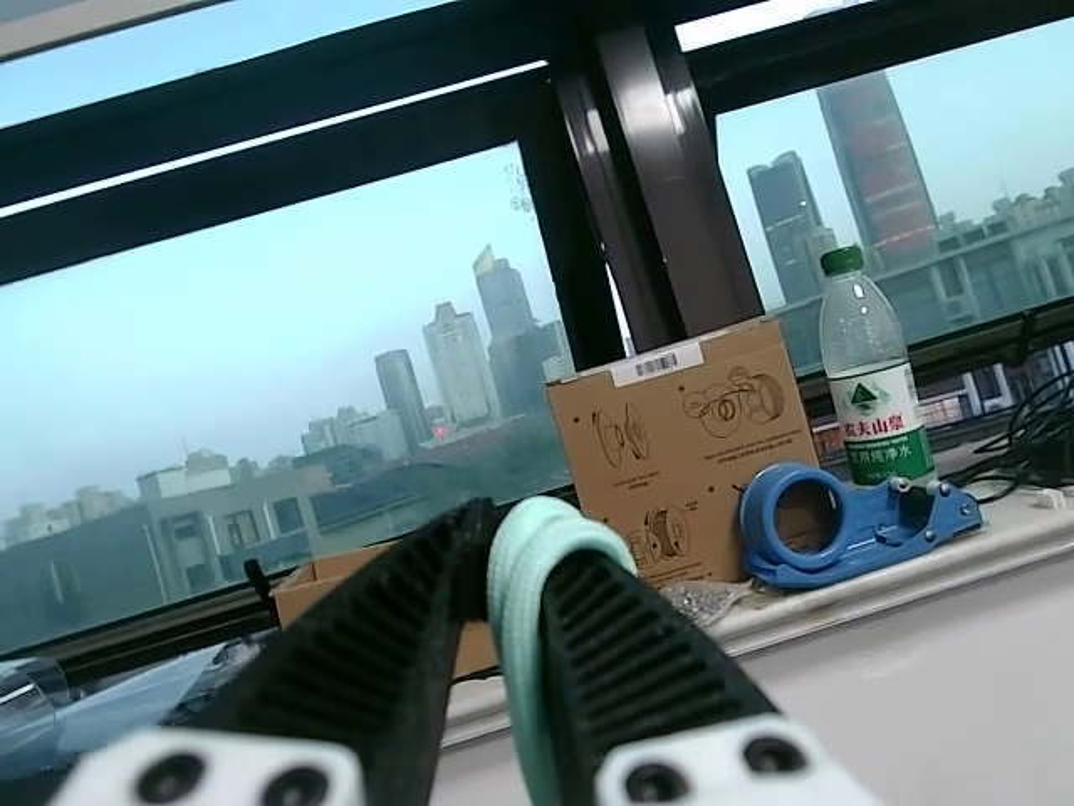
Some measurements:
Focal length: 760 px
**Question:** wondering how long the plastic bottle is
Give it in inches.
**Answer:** 5.2 inches

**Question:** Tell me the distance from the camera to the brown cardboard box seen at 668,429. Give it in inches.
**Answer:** 16.6 inches

